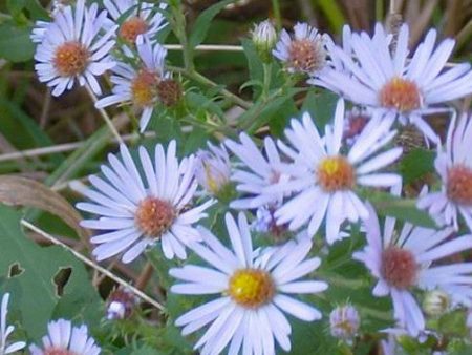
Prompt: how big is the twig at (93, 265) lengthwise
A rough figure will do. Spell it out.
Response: three centimetres

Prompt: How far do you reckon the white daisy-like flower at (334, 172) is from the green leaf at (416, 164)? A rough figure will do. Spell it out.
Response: two centimetres

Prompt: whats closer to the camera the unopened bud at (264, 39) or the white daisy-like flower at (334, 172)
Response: the white daisy-like flower

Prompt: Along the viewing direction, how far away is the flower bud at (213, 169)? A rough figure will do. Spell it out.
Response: thirty-one centimetres

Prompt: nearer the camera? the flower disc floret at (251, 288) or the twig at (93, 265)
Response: the flower disc floret

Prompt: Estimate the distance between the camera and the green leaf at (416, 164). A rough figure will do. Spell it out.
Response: thirty-one centimetres

